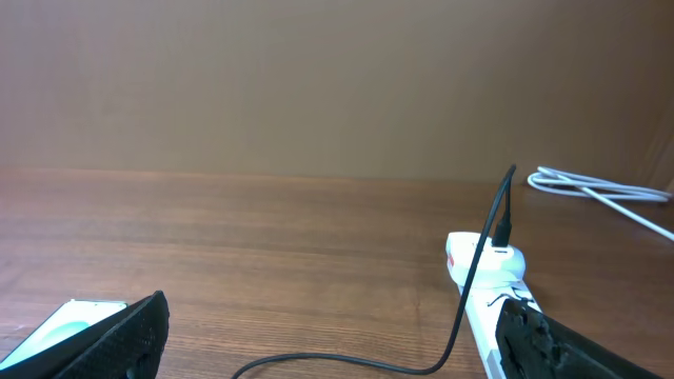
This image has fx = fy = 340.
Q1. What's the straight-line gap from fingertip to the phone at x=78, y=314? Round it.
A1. 35 centimetres

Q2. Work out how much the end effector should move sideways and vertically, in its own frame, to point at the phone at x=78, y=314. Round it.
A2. left 25 centimetres and down 17 centimetres

